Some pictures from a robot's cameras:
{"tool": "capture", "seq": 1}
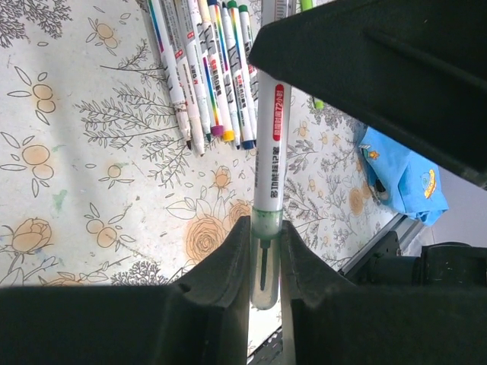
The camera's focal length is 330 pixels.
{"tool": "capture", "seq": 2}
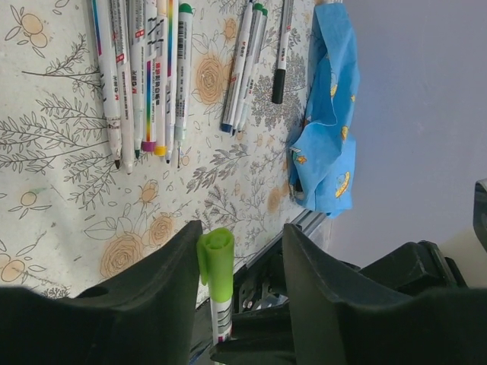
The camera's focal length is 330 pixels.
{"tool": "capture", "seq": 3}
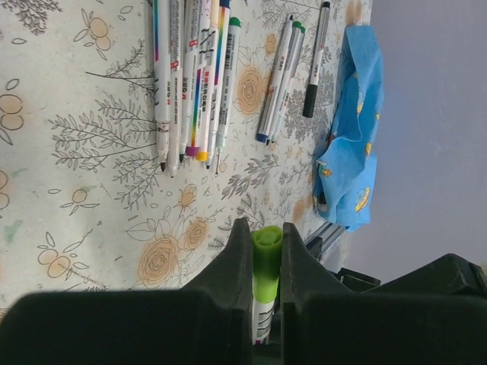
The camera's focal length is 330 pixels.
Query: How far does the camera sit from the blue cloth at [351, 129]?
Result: 49.9 centimeters
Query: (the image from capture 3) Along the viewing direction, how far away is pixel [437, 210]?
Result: 62.6 centimeters
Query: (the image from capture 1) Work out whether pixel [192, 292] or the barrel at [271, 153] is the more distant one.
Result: the barrel at [271, 153]
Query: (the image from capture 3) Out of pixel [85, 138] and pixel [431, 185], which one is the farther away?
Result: pixel [431, 185]
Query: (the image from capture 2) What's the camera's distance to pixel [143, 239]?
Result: 26.7 centimeters
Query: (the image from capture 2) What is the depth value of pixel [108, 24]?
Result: 19.8 centimeters
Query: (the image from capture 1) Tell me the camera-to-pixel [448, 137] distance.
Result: 9.1 centimeters
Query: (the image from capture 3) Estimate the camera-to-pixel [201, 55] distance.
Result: 23.9 centimeters
